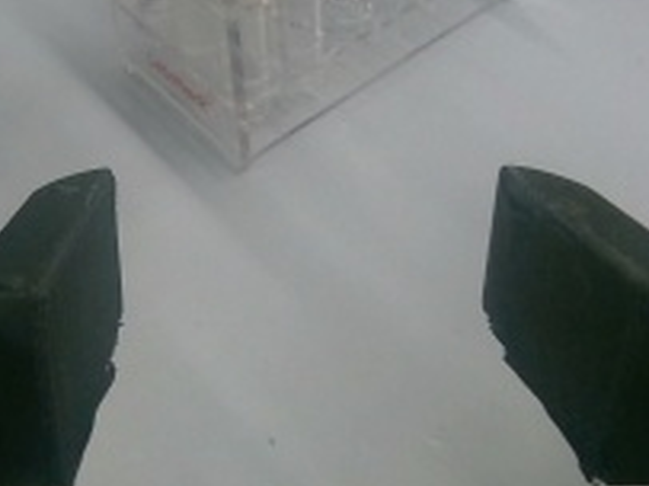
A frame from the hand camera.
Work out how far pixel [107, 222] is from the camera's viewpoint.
3.8 in
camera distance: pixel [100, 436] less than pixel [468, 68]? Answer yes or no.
yes
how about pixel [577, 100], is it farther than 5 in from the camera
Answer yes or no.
yes
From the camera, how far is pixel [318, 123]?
10.5 in
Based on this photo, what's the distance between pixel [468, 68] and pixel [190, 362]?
6.5 in
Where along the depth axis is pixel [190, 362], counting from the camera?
8.2 in
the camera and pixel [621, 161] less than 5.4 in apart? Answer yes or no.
no
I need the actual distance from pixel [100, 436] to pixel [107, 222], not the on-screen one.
4.7 in
